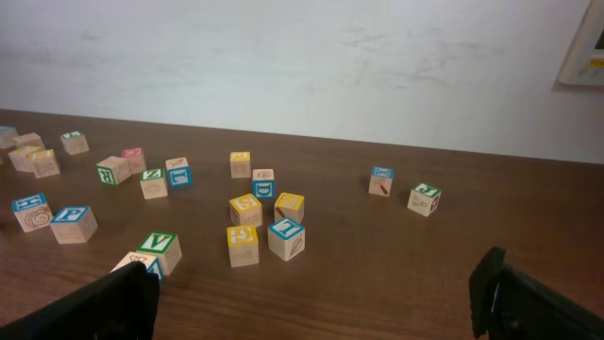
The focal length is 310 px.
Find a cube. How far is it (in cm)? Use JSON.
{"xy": [32, 212], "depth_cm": 35.7}
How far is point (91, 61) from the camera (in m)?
0.640
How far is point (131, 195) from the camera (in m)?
0.435
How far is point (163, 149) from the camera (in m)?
0.566
